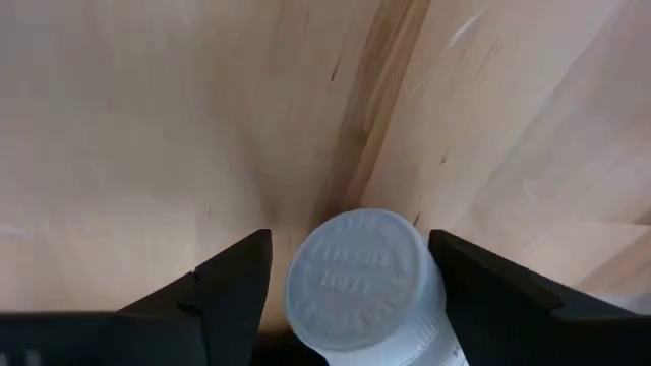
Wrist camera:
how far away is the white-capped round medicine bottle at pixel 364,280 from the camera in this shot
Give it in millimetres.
84 millimetres

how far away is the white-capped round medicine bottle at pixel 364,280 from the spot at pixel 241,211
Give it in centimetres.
4.6 centimetres

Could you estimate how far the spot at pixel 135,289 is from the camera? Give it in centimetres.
12.8 centimetres

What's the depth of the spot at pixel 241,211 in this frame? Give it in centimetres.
10.6 centimetres

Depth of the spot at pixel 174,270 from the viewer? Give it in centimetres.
12.3 centimetres

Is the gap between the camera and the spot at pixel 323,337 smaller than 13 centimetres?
Yes

